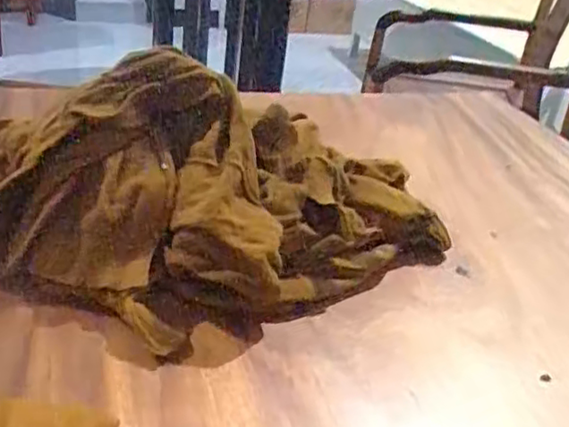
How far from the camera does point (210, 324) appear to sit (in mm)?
495

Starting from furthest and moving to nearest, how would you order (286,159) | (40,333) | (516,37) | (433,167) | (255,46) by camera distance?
(255,46), (516,37), (433,167), (286,159), (40,333)

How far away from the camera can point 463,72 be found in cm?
150.2

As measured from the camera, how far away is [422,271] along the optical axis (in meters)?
0.598

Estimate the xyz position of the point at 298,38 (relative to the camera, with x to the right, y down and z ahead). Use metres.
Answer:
(0.055, -0.732, 2.808)

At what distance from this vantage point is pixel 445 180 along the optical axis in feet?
2.614

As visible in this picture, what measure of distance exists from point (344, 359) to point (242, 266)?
0.101 metres

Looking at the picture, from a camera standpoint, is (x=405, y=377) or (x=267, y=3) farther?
(x=267, y=3)

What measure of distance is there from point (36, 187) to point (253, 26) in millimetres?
1510

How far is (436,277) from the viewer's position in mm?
595

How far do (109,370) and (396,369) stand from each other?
0.208 meters

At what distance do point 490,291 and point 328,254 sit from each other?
5.95 inches

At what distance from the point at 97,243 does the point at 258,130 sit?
165 millimetres

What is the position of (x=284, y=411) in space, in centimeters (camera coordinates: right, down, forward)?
(-0.1, 13.1, 44.8)

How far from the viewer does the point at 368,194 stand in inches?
23.47

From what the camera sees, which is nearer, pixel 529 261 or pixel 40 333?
pixel 40 333

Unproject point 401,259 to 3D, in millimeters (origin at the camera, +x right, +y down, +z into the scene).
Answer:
(99, 39, 595)

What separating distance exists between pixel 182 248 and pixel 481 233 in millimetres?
327

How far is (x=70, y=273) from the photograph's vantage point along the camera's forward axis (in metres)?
0.501

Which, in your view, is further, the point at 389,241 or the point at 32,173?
the point at 389,241

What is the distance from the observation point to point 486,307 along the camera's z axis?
1.894 ft

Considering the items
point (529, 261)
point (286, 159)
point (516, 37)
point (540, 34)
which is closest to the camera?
point (286, 159)

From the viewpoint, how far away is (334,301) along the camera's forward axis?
1.796ft
